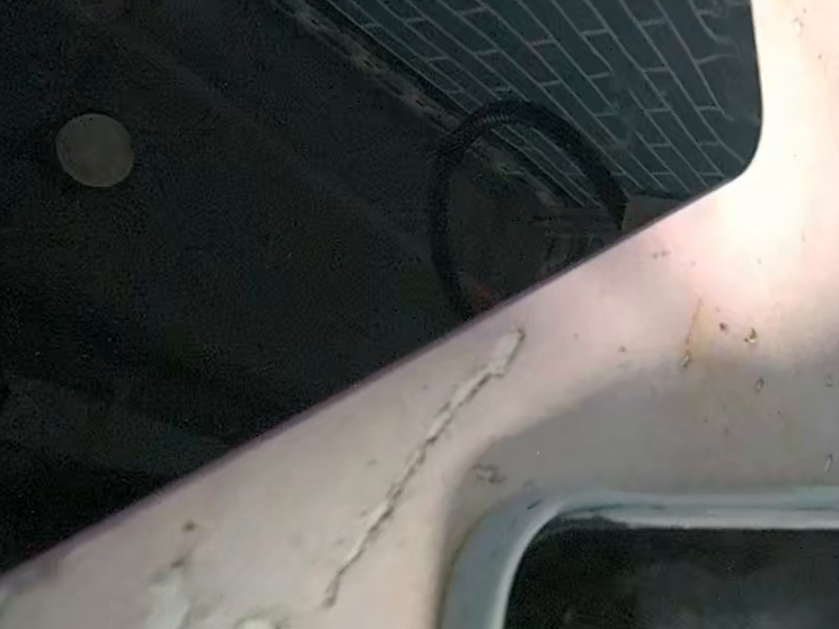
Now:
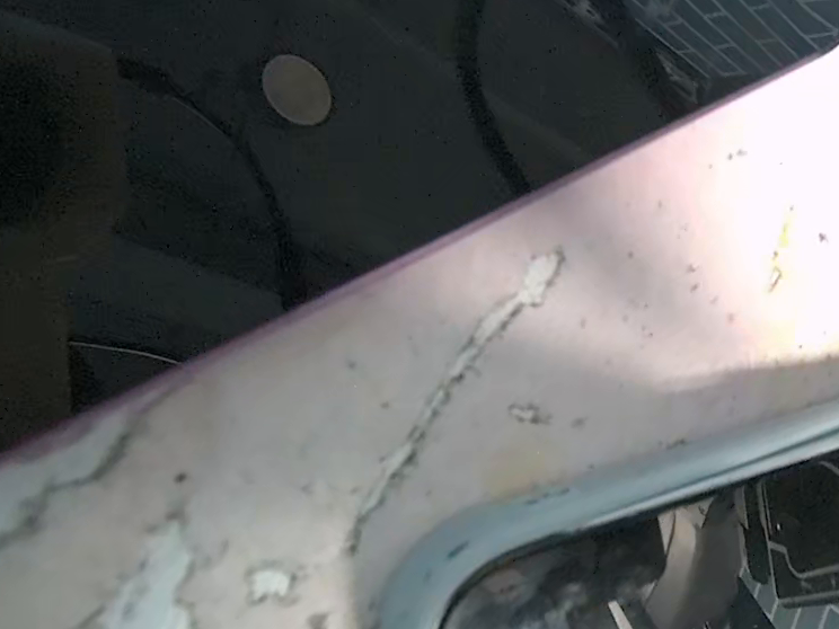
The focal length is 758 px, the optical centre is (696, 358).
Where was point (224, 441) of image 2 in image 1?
[230, 493]
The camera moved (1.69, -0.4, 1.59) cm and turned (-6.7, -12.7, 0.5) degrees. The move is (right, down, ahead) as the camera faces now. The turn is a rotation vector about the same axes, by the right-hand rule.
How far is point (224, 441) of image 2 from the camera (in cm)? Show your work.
Same point in image 1: (230, 493)
Lens distortion: small, but non-square pixels can throw off triangulation
Depth: about 7.7 cm
